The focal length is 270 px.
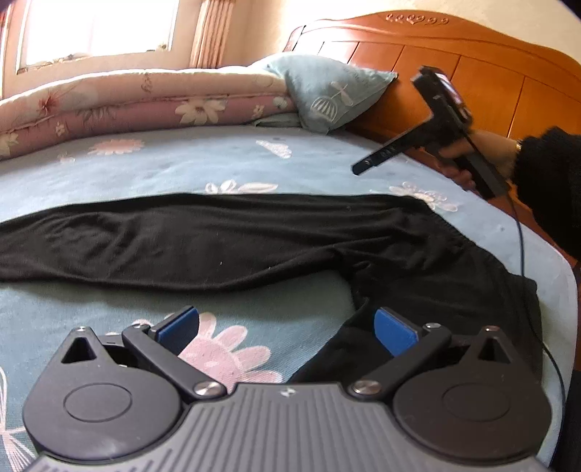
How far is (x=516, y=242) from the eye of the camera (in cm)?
44.8

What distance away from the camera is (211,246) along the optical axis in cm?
27.6

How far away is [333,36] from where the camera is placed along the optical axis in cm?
109.5

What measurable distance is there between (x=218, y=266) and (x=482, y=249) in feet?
1.282

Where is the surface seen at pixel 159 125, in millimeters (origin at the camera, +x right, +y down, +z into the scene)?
(-393, -367, 702)

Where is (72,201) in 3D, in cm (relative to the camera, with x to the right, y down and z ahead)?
(-32.1, -6.6, 30.4)

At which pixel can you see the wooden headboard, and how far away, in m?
(490, 73), 0.562 m

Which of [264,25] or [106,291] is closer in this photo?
[106,291]

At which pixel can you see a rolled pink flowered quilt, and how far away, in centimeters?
(145, 98), 65.3 centimeters

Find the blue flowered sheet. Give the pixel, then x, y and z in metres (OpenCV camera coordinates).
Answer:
(182, 160), at (-0.210, -0.169, 0.490)

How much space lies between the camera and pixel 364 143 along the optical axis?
90.0 centimetres

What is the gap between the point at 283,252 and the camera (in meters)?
0.286

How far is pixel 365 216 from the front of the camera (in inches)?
14.78

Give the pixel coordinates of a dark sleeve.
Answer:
(552,182)

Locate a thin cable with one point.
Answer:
(521, 247)

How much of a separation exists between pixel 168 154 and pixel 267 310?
0.445 m

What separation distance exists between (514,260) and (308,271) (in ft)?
1.393

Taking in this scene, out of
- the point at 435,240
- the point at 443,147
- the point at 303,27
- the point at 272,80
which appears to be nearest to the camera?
the point at 443,147

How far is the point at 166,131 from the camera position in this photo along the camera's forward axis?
2.257 feet

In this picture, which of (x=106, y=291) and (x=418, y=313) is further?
(x=418, y=313)

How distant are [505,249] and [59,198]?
2.612ft

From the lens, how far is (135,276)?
0.219m

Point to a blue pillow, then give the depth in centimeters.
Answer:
[327, 94], 85.7 centimeters
